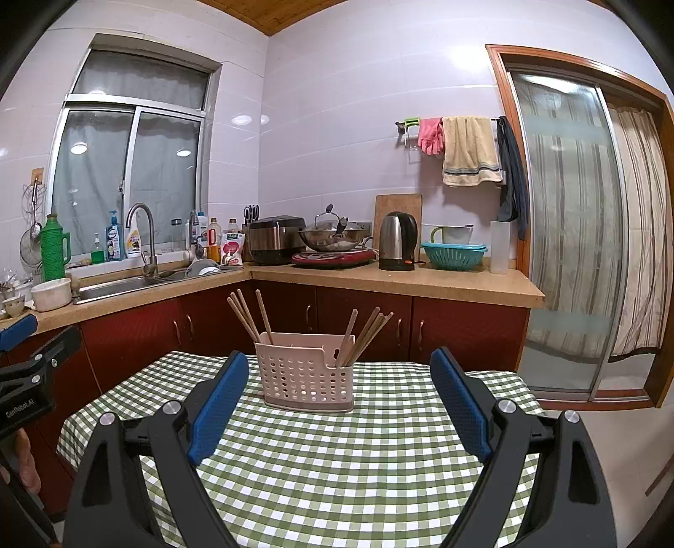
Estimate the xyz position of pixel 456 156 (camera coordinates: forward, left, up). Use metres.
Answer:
(1.031, -0.563, 0.614)

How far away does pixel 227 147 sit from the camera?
1.509 meters

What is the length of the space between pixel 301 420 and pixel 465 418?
0.439m

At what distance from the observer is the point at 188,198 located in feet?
4.918

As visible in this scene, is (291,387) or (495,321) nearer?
(291,387)

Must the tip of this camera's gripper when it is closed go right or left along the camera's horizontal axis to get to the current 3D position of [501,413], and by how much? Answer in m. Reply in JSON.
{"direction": "right", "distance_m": 0.054}

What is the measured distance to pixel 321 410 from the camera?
0.469 meters

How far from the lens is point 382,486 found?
0.284m

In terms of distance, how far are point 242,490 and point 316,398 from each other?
23.5 cm

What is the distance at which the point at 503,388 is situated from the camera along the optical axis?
18.91 inches

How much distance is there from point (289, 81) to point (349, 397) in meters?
2.102

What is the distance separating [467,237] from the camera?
3.284ft

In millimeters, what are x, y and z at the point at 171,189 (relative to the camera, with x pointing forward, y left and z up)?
(1382, 1116, 642)

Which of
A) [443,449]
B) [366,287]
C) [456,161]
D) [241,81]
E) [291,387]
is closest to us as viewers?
[443,449]

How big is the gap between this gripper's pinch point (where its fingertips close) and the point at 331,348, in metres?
0.386

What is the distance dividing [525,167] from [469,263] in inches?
23.83

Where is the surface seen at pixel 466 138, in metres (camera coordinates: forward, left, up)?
(0.970, -0.601, 0.691)

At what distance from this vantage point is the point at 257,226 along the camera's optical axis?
121.2cm

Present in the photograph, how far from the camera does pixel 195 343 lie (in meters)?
0.890

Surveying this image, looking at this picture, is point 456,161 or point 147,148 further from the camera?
point 147,148

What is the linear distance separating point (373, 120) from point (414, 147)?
0.313 meters

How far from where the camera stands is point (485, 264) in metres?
1.092

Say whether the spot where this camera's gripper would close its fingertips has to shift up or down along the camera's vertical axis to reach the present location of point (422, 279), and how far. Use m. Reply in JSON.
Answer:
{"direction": "up", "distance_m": 0.054}

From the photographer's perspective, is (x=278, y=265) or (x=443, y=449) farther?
(x=278, y=265)

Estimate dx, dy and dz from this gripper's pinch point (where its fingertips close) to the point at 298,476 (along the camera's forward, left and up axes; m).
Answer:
(0.177, 0.060, -0.249)

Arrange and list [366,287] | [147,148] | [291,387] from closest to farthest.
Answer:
[291,387]
[366,287]
[147,148]

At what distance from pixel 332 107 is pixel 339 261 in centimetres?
109.8
